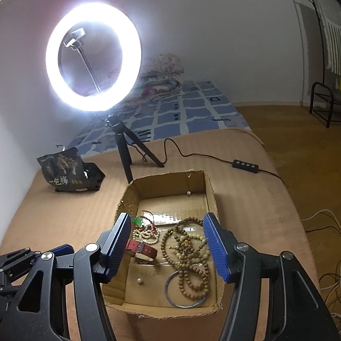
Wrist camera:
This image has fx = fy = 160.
How far off is the red watch strap located at x=144, y=248 from whoever took this picture in cm? A rough figure will do. Reply in plain English.
=> The red watch strap located at x=144, y=248 has a depth from the camera of 23cm.
How far off is the open cardboard box located at x=131, y=191 from whoever took this picture in cm? A rough figure will do. Reply in plain English.
=> The open cardboard box located at x=131, y=191 has a depth from the camera of 34cm.
How far off is the black tripod located at x=123, y=146 from whoever took this picture in cm? A rough figure will do. Reply in plain English.
=> The black tripod located at x=123, y=146 has a depth from the camera of 38cm.
